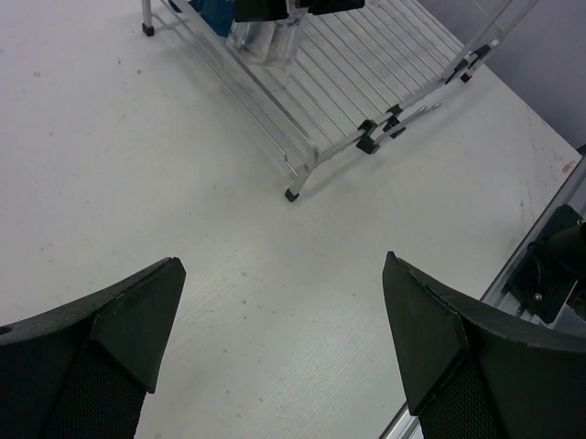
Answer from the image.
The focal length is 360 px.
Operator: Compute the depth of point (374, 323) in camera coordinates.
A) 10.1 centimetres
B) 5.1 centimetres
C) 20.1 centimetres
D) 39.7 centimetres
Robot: D)
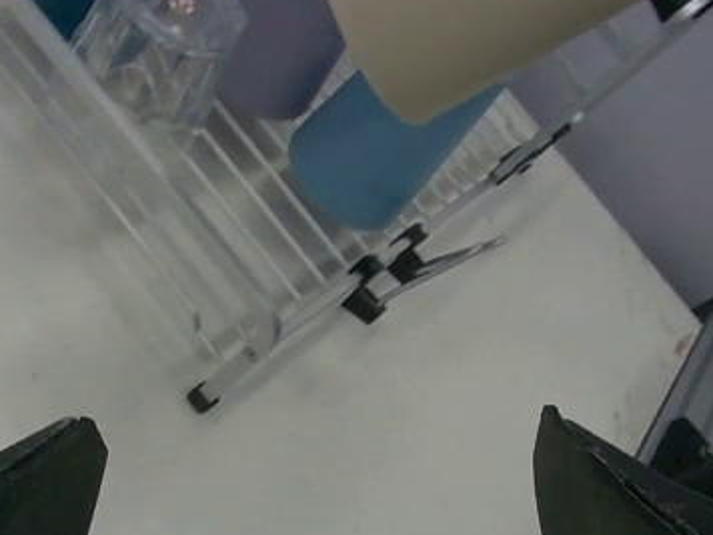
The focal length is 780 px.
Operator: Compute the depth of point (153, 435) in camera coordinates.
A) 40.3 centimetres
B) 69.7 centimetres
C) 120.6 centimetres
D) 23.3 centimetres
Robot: A)
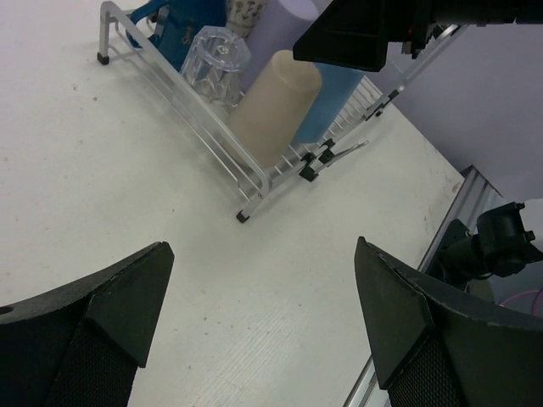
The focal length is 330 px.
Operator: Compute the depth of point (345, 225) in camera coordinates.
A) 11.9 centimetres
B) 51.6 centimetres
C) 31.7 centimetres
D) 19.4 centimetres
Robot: B)
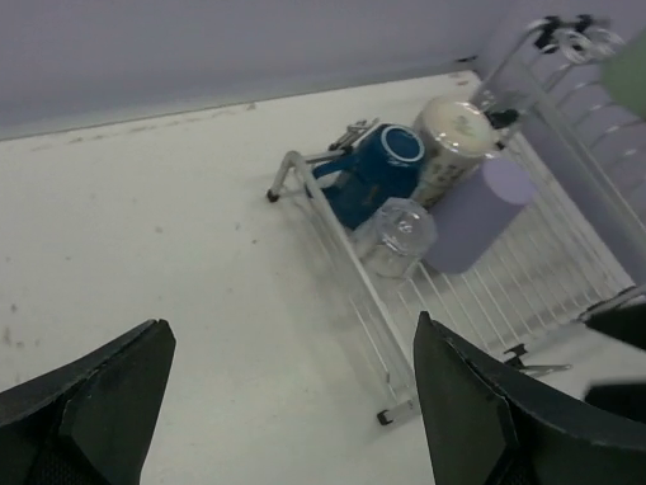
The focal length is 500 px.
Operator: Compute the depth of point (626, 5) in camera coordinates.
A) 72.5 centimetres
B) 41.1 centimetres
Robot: A)
